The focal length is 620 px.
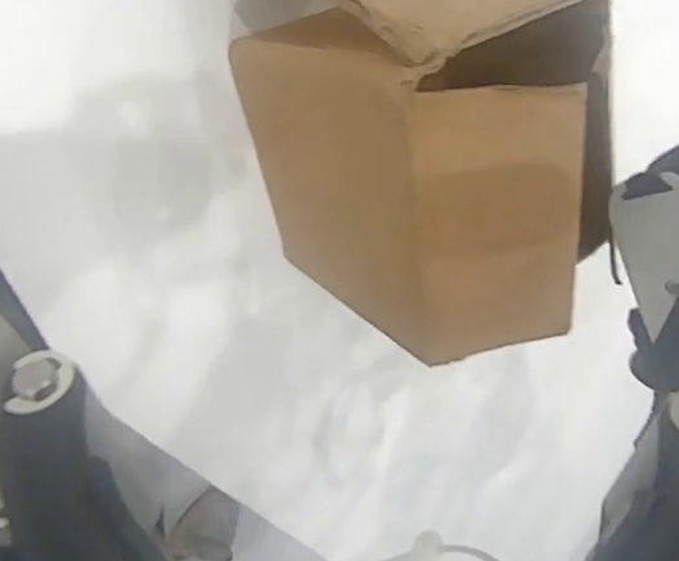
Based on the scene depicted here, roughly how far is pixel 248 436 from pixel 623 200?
0.568 ft

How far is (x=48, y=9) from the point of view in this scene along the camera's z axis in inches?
6.04

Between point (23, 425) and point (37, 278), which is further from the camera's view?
point (37, 278)

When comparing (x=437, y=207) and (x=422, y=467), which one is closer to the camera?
(x=437, y=207)

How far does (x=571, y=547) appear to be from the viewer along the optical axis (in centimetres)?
52.3

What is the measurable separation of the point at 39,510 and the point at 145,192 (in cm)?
12.7

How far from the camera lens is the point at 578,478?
1.553 ft

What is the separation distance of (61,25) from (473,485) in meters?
0.330

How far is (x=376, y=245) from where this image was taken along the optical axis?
16.5 centimetres

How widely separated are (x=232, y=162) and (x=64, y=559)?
146 millimetres

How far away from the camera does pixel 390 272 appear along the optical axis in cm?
16.4

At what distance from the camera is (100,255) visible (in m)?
0.189

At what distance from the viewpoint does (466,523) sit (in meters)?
0.393

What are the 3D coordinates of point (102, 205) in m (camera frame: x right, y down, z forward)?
(-0.069, -0.022, 0.183)

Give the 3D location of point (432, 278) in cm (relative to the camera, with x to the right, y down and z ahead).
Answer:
(2.3, -0.1, 15.4)

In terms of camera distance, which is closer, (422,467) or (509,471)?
(422,467)

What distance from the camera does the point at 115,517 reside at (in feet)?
0.254

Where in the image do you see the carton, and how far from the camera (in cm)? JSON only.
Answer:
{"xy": [418, 214], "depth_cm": 14.3}
